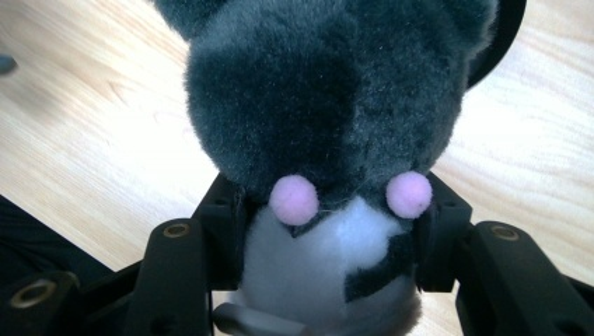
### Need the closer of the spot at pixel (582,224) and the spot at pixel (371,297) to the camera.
That would be the spot at pixel (371,297).

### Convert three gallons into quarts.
Three gallons is equal to 12 quarts.

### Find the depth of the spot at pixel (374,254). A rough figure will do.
Its depth is about 3 inches.

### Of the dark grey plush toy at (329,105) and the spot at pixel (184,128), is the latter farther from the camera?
Yes.

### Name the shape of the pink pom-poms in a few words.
Round, like small balls.

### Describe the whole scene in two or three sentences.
A dark, furry plush toy with a pale patch lies in front of the camera, with two pink pom-poms near its middle. Black gripper fingers reach in from both sides at the bottom of the view. Behind it is a light wood-grain surface, with a dark curved object partly hidden at the upper right.

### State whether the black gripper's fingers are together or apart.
Apart, with the toy between them.

